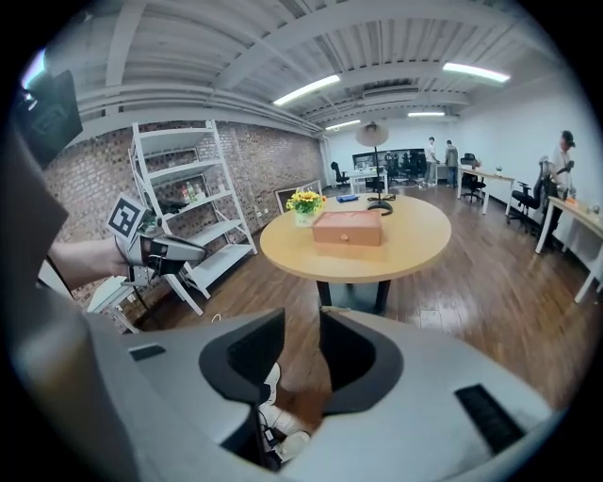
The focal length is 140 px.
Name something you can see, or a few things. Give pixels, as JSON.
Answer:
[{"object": "box", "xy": [349, 228]}]

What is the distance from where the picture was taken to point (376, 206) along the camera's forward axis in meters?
0.752

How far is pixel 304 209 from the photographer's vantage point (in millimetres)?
708

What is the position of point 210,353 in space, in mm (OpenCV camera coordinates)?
(-39, 50, 44)

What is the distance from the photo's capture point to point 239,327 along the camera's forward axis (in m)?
0.068

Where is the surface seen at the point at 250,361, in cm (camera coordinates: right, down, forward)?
(-2.9, 7.0, 6.2)

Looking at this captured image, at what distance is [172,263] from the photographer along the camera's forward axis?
0.690ft

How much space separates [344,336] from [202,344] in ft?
0.244

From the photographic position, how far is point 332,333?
0.083 metres

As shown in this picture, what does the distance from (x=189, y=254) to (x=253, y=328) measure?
0.241 metres

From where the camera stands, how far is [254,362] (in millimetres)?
65

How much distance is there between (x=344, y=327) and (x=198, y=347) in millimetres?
75

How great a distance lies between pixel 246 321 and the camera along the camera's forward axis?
0.075 metres

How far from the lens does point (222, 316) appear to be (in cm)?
121.5
